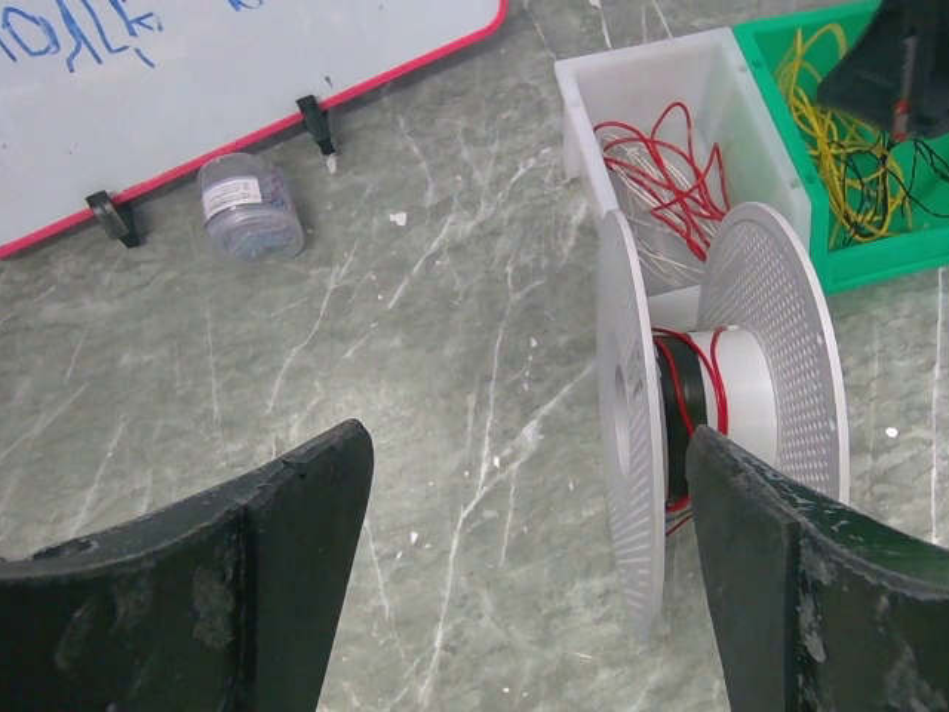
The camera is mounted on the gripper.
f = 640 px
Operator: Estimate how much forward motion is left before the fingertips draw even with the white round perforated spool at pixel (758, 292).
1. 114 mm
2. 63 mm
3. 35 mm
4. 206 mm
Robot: 1
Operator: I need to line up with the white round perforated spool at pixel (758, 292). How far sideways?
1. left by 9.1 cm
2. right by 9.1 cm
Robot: 2
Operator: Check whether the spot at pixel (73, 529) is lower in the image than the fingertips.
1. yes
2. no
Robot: 1
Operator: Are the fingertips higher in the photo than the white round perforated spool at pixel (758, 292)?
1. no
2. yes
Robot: 1
